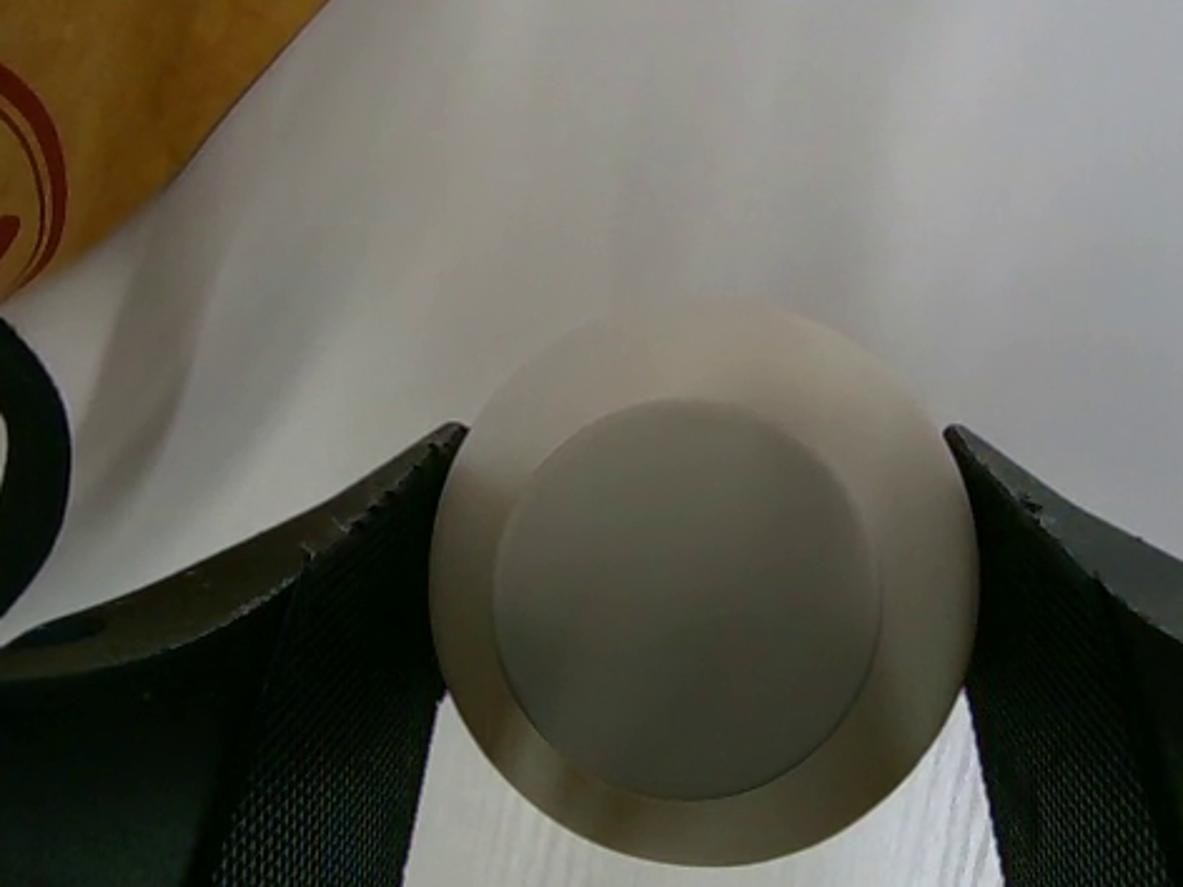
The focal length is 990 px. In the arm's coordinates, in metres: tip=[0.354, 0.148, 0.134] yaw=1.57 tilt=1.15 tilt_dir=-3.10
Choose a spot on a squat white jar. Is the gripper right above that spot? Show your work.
Squat white jar: pixel (698, 610)
Going straight down, the gripper lands at: (704, 447)
Gap right in the picture: about 0.004 m
Gap up in the picture: about -0.023 m
Picture right, in the arm's axes = (cos(yaw), sin(yaw)) = (cos(1.57), sin(1.57)) = (0.001, 1.000)
Picture up, in the arm's axes = (-sin(yaw), cos(yaw)) = (-1.000, 0.001)
Move = gap right * picture right + gap up * picture up = 0.004 * (0.001, 1.000) + (-0.023) * (-1.000, 0.001) = (0.023, 0.004) m
New position = tip + move = (0.354, 0.148) + (0.023, 0.004) = (0.377, 0.152) m
Distance to move = sqrt(0.023^2 + 0.004^2) = 0.023 m
Lined up (within 0.02 m)? 0.023 >= 0.02, so no
